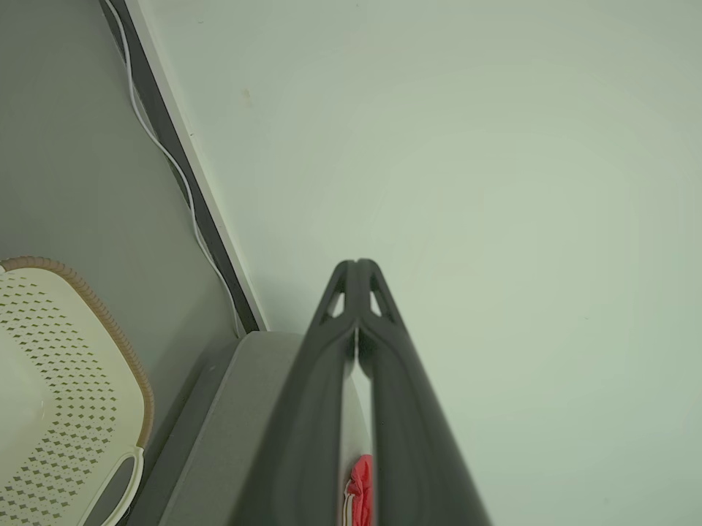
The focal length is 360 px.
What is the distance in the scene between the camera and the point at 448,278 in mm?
728

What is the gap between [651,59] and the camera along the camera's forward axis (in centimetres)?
43.2

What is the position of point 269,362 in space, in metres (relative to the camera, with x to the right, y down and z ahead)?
(-0.144, 0.177, 0.632)

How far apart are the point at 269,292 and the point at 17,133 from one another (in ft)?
1.83

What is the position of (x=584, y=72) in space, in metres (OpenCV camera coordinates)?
(0.309, -0.252, 0.460)

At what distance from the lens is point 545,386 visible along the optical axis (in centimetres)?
84.2

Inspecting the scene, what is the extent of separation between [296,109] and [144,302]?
0.42 metres

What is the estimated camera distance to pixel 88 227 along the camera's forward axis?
0.51 m

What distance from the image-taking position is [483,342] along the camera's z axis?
79.8 centimetres

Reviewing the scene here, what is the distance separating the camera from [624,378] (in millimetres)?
773

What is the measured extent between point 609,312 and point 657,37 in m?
0.49

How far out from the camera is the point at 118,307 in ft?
1.83

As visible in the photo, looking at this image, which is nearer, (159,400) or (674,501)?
(159,400)

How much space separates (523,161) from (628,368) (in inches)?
20.97

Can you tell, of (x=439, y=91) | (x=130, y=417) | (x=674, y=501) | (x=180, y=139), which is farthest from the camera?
(x=674, y=501)

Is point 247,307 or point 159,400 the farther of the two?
point 247,307

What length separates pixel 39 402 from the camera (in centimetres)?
41.9

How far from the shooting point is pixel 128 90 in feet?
1.87

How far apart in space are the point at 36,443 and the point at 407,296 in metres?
0.63

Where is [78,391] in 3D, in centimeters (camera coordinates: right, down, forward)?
(-32.6, 15.4, 41.4)

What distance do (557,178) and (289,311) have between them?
0.63 meters

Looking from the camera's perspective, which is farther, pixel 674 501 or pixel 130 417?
pixel 674 501

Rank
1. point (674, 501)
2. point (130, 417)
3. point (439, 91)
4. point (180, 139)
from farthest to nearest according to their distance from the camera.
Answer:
point (674, 501)
point (180, 139)
point (439, 91)
point (130, 417)
